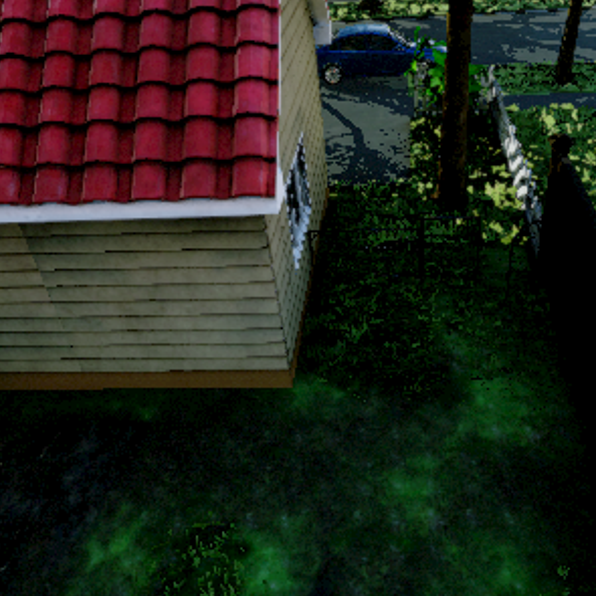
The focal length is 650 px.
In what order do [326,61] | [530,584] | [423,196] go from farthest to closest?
[326,61] > [423,196] > [530,584]

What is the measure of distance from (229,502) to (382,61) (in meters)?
15.7

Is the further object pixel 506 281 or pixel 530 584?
pixel 506 281

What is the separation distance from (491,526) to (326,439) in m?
2.38

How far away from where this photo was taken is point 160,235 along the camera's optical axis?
7994mm

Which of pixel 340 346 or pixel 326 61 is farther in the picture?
pixel 326 61

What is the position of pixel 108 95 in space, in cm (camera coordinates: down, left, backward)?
(-221, 205, -734)

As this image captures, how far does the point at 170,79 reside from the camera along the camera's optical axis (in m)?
7.31

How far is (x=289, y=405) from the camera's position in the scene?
9.00 meters

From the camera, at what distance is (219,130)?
7132 mm

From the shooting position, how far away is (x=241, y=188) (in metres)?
6.86

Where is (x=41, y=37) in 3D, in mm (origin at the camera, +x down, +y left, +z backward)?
(-2966, 2894, -7713)

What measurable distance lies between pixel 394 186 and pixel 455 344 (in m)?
5.04

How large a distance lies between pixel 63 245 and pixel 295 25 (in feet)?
16.4

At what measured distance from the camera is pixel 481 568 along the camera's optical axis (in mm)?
6556

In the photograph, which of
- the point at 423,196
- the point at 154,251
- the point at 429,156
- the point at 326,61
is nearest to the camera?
the point at 154,251

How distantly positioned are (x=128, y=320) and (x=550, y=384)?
19.0 feet

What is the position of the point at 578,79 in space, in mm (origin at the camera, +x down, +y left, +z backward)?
(-6365, -8224, -18378)

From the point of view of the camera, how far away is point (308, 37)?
11.4m

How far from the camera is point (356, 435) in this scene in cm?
833

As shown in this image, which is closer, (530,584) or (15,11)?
(530,584)

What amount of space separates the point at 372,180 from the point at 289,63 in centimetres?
479

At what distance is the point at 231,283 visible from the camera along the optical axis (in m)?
8.29
